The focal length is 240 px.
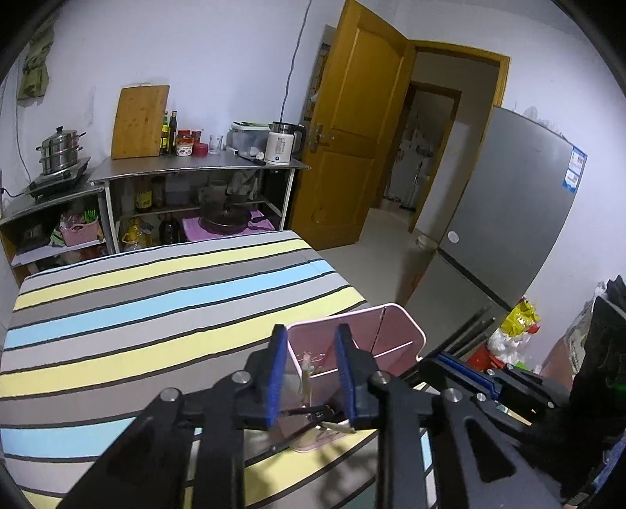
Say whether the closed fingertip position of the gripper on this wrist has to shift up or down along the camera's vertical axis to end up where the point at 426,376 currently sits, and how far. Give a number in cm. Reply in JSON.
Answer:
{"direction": "down", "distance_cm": 3.9}

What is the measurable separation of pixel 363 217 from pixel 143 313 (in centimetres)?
197.7

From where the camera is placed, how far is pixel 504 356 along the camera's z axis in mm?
870

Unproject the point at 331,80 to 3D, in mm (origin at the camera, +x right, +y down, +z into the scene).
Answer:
(130, -1097, 1099)

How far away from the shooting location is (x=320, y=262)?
22.12 inches

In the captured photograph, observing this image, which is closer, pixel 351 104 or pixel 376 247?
pixel 351 104

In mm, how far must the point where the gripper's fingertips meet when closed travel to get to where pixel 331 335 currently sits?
125

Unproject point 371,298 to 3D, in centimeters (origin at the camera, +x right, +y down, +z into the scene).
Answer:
(42.7, 21.1, 160.9)

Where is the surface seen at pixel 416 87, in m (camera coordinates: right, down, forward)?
(1.391, -2.349, 2.246)

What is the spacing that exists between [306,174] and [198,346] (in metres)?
1.331

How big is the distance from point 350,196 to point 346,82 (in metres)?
0.887

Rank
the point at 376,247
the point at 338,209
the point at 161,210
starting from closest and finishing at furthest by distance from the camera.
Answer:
the point at 161,210, the point at 338,209, the point at 376,247

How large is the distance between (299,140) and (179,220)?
86.6 cm

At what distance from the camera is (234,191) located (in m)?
1.407

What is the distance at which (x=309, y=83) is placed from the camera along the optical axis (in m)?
1.355

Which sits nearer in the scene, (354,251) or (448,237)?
(448,237)

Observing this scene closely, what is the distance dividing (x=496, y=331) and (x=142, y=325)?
1.387m

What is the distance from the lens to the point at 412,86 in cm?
229.2

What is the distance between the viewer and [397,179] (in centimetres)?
332.9

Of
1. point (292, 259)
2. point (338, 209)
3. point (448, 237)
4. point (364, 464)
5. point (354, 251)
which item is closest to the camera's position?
point (364, 464)

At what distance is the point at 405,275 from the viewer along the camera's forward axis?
6.462 feet

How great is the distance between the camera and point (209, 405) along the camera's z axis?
0.199 feet

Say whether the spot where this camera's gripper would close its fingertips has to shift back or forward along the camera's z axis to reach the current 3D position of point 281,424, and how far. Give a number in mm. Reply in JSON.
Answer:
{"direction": "forward", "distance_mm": 108}

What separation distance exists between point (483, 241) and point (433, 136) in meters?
2.827

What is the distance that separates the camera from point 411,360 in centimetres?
25.2

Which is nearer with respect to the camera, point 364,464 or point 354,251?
point 364,464

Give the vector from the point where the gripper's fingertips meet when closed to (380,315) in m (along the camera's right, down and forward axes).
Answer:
(0.081, 0.019, 0.136)
